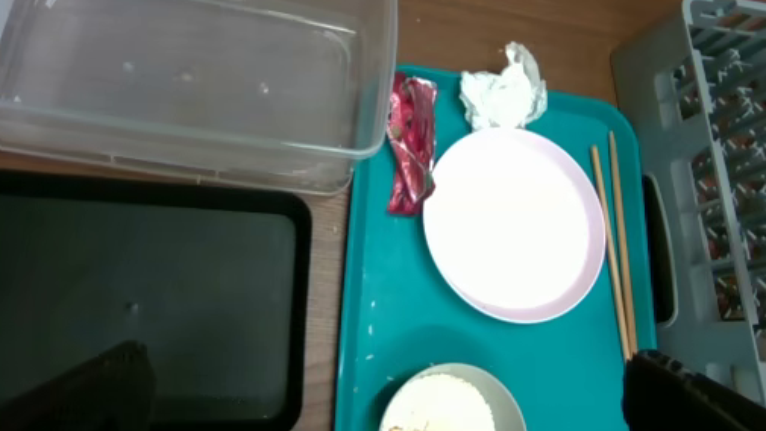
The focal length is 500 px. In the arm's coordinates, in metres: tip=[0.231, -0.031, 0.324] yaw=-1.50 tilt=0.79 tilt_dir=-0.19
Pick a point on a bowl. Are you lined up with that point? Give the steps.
Bowl: at (505, 412)
Spot straight below the gripper: (285, 350)
Offset right in the image: about 0.178 m
Offset up in the image: about -0.047 m
Image right, in the arm's axes = (cos(yaw), sin(yaw)) = (cos(-1.50), sin(-1.50)) = (0.071, -0.997)
Image up, in the arm's axes = (-sin(yaw), cos(yaw)) = (0.997, 0.071)
Move = offset right * image right + offset up * image up = 0.178 * (0.071, -0.997) + (-0.047) * (0.997, 0.071) = (-0.034, -0.181) m
Target = tip + move = (0.231, -0.031) + (-0.034, -0.181) = (0.197, -0.212) m
Length of the move = sqrt((-0.034)^2 + (-0.181)^2) = 0.184 m
Lined up (within 0.02 m)? 0.184 >= 0.02, so no
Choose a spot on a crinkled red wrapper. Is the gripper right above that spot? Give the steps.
Crinkled red wrapper: at (411, 134)
Spot straight below the gripper: (285, 350)
Offset right in the image: about 0.101 m
Offset up in the image: about 0.194 m
Image right, in the arm's axes = (cos(yaw), sin(yaw)) = (cos(-1.50), sin(-1.50)) = (0.071, -0.997)
Image up, in the arm's axes = (-sin(yaw), cos(yaw)) = (0.997, 0.071)
Move = offset right * image right + offset up * image up = 0.101 * (0.071, -0.997) + 0.194 * (0.997, 0.071) = (0.201, -0.087) m
Target = tip + move = (0.231, -0.031) + (0.201, -0.087) = (0.432, -0.118) m
Length of the move = sqrt(0.201^2 + (-0.087)^2) = 0.219 m
Lined up (within 0.02 m)? 0.219 >= 0.02, so no
